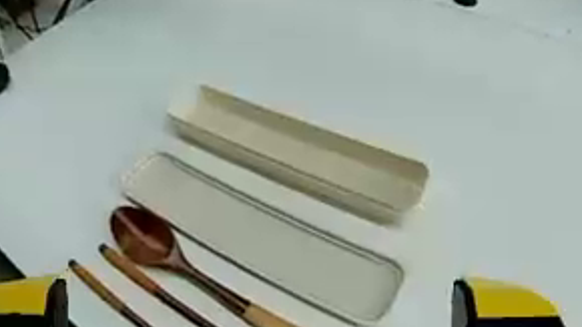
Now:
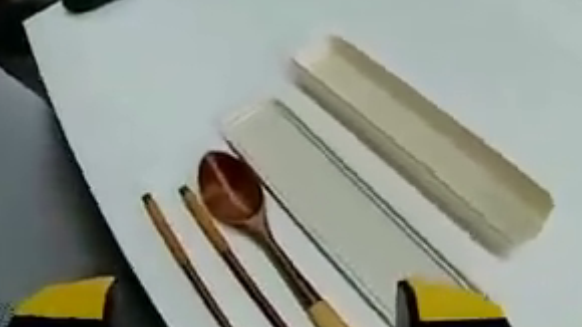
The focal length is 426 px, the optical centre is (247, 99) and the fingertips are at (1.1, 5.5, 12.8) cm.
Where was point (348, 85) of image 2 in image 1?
[223, 124]
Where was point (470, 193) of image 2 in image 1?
[354, 183]
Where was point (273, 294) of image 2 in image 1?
[208, 312]
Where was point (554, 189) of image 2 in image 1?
[428, 160]
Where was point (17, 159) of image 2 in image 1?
out of view
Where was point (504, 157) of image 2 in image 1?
[377, 147]
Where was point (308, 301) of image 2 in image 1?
[239, 309]
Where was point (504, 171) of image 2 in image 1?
[379, 158]
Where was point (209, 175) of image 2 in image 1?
[122, 229]
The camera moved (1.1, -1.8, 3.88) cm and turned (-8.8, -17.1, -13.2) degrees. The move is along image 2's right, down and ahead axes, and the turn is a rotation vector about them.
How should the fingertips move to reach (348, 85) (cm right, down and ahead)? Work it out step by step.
Match in image 1: (223, 124)
Lens distortion: small
Without the rotation = (223, 124) rotated by (8.8, 17.1, 13.2) degrees = (354, 67)
Shift in y = 67 - 85 = -18 px
Pixels from centre = 67 - 99 = -32 px
Depth = (focal length * move down - pixels from centre * move ahead) / shift = (426 * (-1.8) - (-32) * 3.88) / (-18) = (-766.8 - (-124.16)) / (-18) = -642.64 / (-18) = 35.7 cm
Right of the camera = (x - centre x) * depth / focal length = (348 - 247) * 35.7 / 426 = 8.5 cm
Down from the camera = (y - centre y) * depth / focal length = (85 - 99) * 35.7 / 426 = -1.2 cm
Offset = (right, down, depth) - fingertips = (8.5, -1.2, 35.7) - (1.1, 5.5, 12.8) = (7.4, -6.7, 22.9) cm
Would closing now pinch that exact spot? no
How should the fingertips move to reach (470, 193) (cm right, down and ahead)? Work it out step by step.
Match in image 1: (354, 183)
Lens distortion: too large to triangulate
Depth by eye ~ 26.8 cm
Right of the camera ~ 15.9 cm
Down from the camera ~ 6.7 cm
Offset = (right, down, depth) - fingertips = (15.9, 6.7, 26.8) - (1.1, 5.5, 12.8) = (14.8, 1.2, 14.0) cm
Would closing now pinch that exact spot? no
